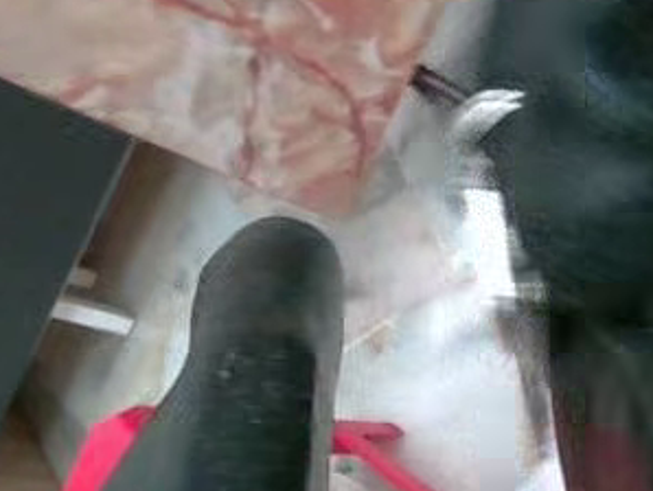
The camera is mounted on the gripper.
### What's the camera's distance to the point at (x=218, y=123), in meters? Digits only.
0.93

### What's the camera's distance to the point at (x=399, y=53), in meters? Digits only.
1.00

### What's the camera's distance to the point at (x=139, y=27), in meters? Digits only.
0.86

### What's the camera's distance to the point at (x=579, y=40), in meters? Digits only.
0.07

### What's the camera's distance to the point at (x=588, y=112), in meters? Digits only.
0.07

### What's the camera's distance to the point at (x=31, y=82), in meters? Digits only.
0.83

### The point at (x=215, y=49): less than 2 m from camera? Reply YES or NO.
YES

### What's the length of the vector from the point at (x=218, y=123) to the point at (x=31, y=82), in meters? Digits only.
0.19

